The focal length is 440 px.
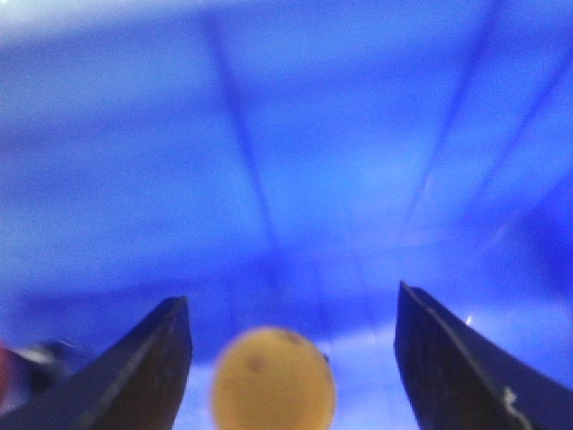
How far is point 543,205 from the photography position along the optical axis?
8.01 inches

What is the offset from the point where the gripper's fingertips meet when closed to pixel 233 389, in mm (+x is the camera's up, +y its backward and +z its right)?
(-28, -27, -19)

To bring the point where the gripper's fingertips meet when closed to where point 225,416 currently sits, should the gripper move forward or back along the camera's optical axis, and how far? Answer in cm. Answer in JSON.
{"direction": "forward", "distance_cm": 2.4}

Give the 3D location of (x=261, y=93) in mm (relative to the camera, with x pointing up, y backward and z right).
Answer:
(30, -120, -6)

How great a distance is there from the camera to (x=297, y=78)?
11.7cm

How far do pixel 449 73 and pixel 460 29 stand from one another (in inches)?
0.62

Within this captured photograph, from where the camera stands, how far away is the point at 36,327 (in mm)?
235

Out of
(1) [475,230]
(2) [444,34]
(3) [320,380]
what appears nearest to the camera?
(2) [444,34]

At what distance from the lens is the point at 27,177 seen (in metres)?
0.136

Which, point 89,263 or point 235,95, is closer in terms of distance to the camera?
point 235,95

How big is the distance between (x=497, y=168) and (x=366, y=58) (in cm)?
9.2

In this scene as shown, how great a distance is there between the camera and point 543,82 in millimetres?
135

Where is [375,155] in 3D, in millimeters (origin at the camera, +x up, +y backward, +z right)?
(17, -155, 32)

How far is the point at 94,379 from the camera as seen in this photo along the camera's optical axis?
0.250 ft

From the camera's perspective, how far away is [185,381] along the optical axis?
110mm

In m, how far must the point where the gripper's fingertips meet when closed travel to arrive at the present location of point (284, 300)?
0.117

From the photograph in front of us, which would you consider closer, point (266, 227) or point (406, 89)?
point (406, 89)

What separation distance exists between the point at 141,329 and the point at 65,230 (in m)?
0.091

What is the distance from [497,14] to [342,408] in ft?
0.575

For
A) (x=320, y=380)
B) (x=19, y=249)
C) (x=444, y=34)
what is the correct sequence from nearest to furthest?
(x=444, y=34) < (x=320, y=380) < (x=19, y=249)

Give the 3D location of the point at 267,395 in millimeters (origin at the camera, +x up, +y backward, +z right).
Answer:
(-61, -141, -5)

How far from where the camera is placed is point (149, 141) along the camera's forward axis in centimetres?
13.0

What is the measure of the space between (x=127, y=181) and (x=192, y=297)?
107 millimetres

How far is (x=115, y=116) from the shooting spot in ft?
0.389

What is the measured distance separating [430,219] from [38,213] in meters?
0.164

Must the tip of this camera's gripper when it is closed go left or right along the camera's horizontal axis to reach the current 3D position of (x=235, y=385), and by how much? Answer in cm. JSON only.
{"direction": "left", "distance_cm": 1.8}

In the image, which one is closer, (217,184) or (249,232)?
(217,184)
